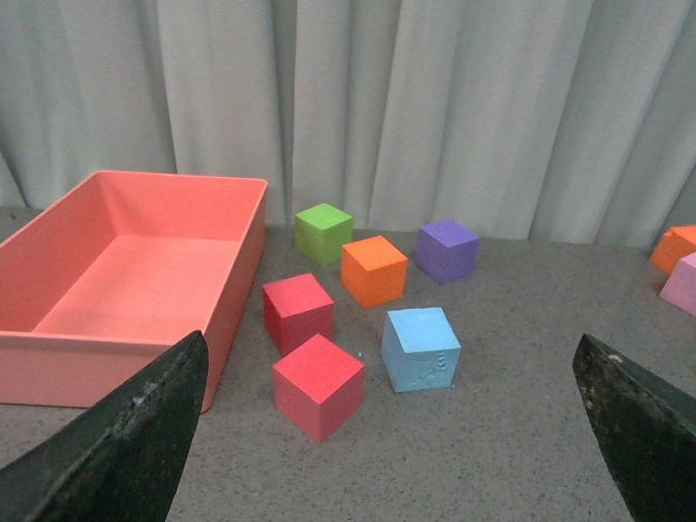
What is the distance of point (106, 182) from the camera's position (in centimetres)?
61.9

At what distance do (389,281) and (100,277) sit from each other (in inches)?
14.97

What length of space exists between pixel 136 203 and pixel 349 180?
0.318 m

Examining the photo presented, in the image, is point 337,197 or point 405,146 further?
point 337,197

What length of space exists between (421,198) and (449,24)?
0.794 feet

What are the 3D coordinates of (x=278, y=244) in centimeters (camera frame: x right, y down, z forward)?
(-10.6, -2.5, 67.2)

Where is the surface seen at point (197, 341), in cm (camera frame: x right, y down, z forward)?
(-3.2, 1.7, 9.4)

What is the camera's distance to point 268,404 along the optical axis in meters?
0.420

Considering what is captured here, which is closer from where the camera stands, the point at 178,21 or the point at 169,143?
the point at 178,21

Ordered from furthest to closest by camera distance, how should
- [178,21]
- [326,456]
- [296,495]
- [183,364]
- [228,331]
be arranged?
1. [178,21]
2. [228,331]
3. [326,456]
4. [296,495]
5. [183,364]

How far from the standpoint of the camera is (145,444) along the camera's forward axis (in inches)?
2.91

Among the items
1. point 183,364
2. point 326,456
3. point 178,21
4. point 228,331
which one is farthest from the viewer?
point 178,21

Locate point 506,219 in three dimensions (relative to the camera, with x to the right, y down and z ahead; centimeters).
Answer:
(25.6, -6.7, 71.1)

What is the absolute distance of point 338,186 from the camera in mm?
682

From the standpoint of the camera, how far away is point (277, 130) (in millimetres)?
645

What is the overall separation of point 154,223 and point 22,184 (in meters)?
0.265

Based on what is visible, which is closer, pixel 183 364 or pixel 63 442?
pixel 63 442

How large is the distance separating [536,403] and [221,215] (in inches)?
18.79

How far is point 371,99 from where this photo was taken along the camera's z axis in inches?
24.75

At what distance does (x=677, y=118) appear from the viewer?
2.078 feet

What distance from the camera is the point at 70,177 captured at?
0.708 metres

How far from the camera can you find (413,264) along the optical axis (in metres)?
0.650

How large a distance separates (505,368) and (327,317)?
204 mm
